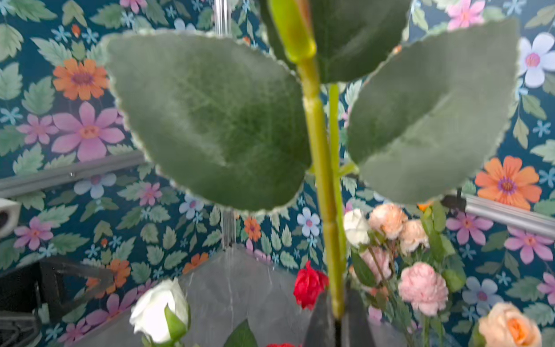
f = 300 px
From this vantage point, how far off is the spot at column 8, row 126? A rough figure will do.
Maybe 0.72m.
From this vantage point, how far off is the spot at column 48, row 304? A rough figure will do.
Maybe 0.40m.
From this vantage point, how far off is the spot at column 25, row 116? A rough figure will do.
Maybe 0.73m.
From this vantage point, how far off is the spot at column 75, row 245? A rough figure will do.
Maybe 0.88m.
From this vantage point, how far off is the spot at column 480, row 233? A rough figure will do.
Maybe 0.62m.
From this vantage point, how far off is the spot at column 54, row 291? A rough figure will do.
Maybe 0.40m.
